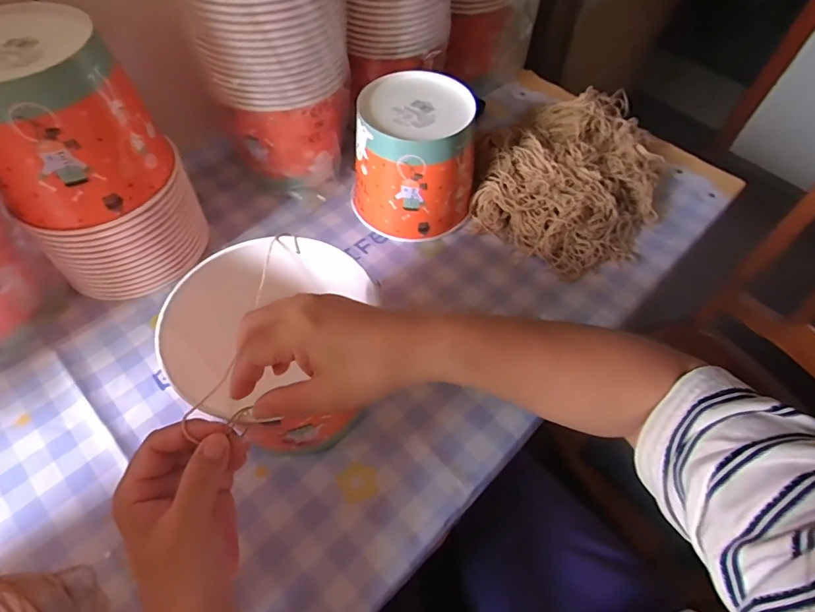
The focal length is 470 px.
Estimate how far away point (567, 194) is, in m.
0.590
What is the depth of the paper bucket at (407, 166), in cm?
57.7
